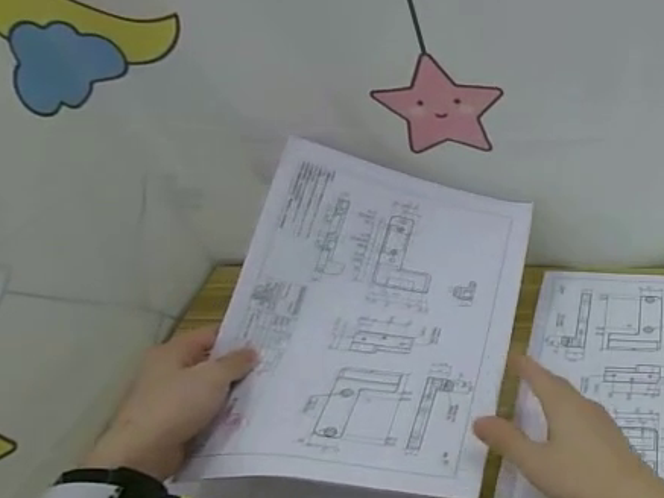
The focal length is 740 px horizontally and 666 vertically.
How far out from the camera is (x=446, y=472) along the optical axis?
49.5cm

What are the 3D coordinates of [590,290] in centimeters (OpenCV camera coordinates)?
(23.3, 4.3, 66.8)

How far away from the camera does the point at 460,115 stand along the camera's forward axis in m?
0.61

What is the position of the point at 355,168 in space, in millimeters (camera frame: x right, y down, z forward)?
(20, -74, 647)

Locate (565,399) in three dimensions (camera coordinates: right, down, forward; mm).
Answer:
(144, 108, 462)

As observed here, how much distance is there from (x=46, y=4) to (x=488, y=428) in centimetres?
49.4

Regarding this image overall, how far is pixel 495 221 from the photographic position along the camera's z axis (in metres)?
0.64

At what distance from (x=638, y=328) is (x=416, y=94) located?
11.51 inches

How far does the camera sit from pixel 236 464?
53.3 cm

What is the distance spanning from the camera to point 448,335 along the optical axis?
1.945 feet

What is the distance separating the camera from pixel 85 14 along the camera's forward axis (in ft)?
2.24

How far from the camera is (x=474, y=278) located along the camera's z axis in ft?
2.03

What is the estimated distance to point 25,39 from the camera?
2.179 ft

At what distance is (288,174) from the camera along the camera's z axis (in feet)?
2.09
